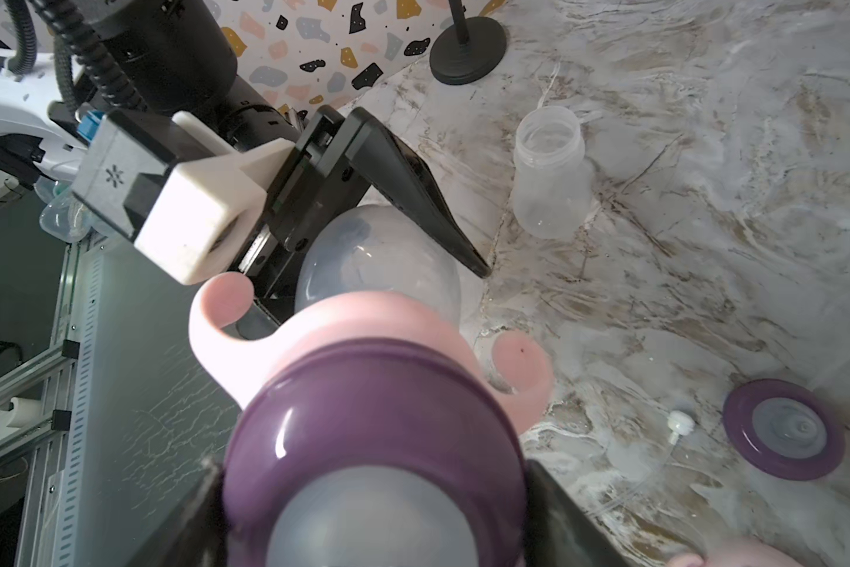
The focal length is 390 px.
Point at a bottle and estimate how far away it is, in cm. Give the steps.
Location: (550, 197)
Edge pixels: (549, 239), (556, 106)
Apparent size = sqrt((556 - 549)^2 + (239 - 106)^2) = 133 px
Real size: about 13.7 cm
Distance from the camera = focal length * real size / apparent size = 390 * 13.7 / 133 = 40.2 cm
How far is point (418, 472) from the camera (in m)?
0.075
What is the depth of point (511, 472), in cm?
8.1
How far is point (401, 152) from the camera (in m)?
0.177
